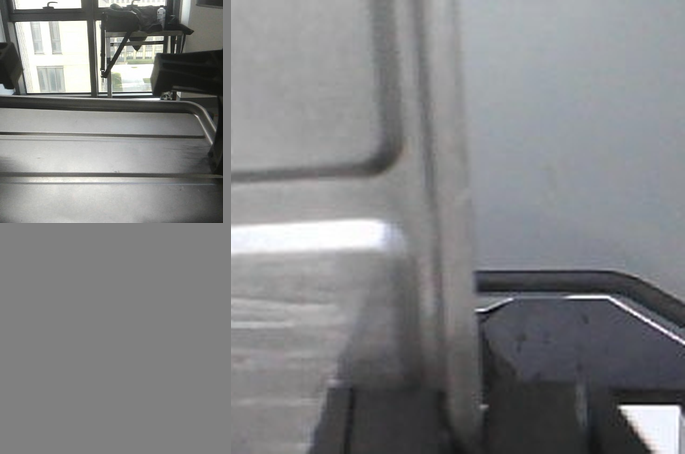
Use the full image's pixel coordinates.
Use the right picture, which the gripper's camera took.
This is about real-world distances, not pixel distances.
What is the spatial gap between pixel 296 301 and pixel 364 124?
0.92 inches

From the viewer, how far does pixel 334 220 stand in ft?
0.43

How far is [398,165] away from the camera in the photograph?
0.432 feet

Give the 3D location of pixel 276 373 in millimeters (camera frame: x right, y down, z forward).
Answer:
(-23, 18, 133)

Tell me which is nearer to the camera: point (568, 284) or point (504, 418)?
point (504, 418)

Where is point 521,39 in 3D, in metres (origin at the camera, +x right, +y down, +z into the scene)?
(0.054, -0.160, 0.888)

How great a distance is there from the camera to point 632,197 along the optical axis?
1000mm

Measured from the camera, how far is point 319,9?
0.12 m

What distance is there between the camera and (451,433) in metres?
0.12

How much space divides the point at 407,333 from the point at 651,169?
34.71 inches

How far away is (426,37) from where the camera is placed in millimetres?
126

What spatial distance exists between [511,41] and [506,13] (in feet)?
0.08

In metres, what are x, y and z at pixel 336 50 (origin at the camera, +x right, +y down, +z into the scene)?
(-0.015, -0.021, 0.126)

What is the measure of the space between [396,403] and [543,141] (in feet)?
2.94

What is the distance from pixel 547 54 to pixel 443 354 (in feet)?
2.57

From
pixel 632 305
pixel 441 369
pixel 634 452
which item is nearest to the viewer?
pixel 634 452

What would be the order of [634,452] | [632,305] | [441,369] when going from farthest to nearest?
1. [632,305]
2. [441,369]
3. [634,452]

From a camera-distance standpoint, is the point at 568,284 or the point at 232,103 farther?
the point at 568,284

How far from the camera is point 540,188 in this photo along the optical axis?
3.364ft

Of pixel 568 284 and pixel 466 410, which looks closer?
pixel 466 410

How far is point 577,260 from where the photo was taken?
1.03m

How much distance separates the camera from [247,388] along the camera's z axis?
0.13m

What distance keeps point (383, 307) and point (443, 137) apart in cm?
2.3
